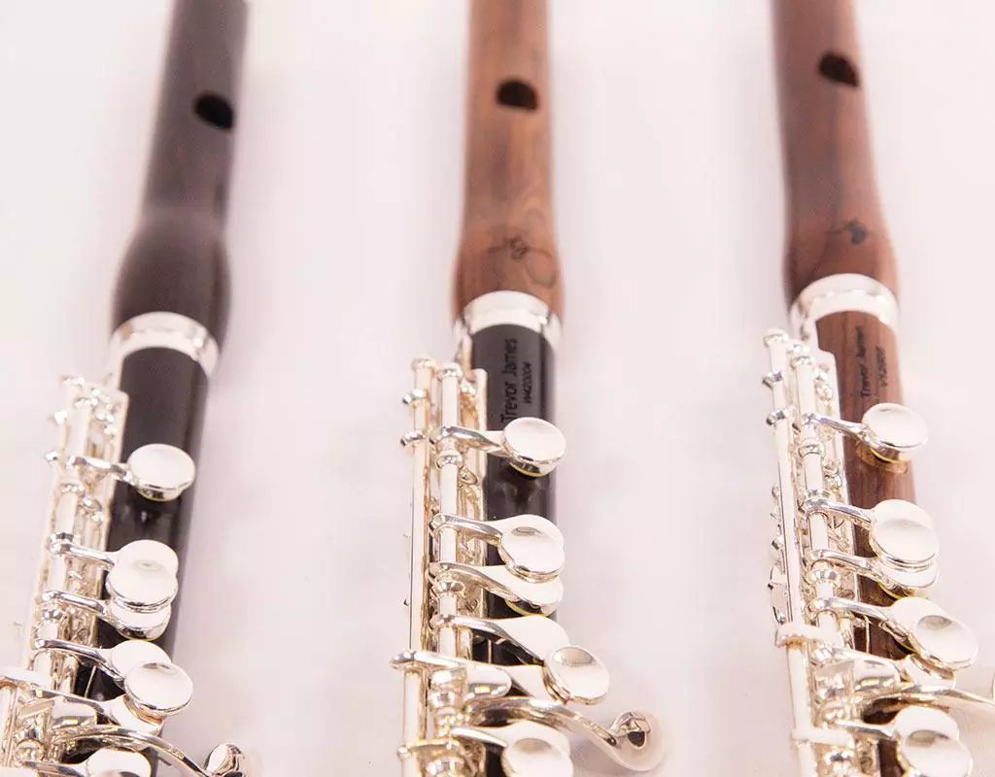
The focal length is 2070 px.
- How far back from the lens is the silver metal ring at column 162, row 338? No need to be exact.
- The silver metal ring at column 162, row 338 sits about 42cm away.
